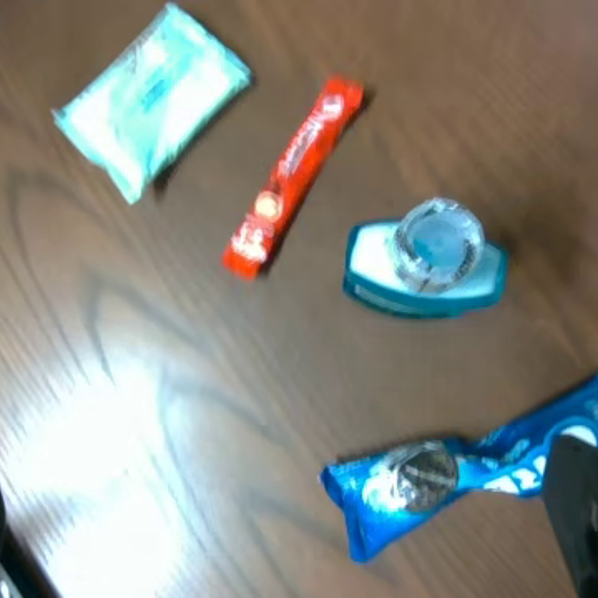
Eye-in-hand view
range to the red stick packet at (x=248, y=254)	37.2 centimetres
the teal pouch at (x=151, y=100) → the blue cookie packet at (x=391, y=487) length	30.1 centimetres
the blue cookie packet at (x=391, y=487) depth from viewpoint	32.1 centimetres
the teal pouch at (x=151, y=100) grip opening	7.6 centimetres
